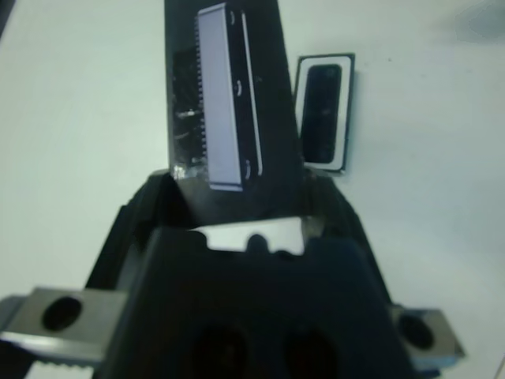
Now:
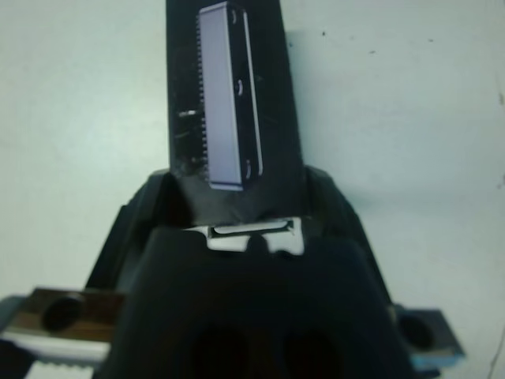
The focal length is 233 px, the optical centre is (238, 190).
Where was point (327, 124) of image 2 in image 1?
[382, 116]
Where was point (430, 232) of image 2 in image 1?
[455, 206]
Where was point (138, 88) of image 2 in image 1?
hidden
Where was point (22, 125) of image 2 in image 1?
hidden
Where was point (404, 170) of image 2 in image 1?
[438, 155]
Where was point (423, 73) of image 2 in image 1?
[460, 91]
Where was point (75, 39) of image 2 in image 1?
hidden
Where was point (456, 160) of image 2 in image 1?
[482, 155]
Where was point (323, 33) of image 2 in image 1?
[389, 59]
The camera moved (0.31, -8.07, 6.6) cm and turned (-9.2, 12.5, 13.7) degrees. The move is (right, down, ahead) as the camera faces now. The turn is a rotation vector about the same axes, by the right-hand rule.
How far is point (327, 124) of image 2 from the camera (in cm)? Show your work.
Match in image 1: (382, 116)
Lens distortion: small
Corrected for the turn = (382, 116) rotated by (9.2, -12.5, -13.7) degrees = (303, 56)
Shift in y = 56 - 124 = -68 px
Pixels from centre = 56 - 190 = -134 px
Depth = (focal length * move down - pixels from centre * move ahead) / shift = (233 * (-8.07) - (-134) * 6.6) / (-68) = (-1880.31 - (-884.4)) / (-68) = -995.91 / (-68) = 14.6 cm
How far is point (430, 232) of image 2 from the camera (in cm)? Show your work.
Match in image 1: (455, 206)
Lens distortion: small
Corrected for the turn = (455, 206) rotated by (9.2, -12.5, -13.7) degrees = (372, 130)
Shift in y = 130 - 232 = -102 px
Pixels from centre = 130 - 190 = -60 px
Depth = (focal length * move down - pixels from centre * move ahead) / shift = (233 * (-8.07) - (-60) * 6.6) / (-102) = (-1880.31 - (-396)) / (-102) = -1484.31 / (-102) = 14.6 cm
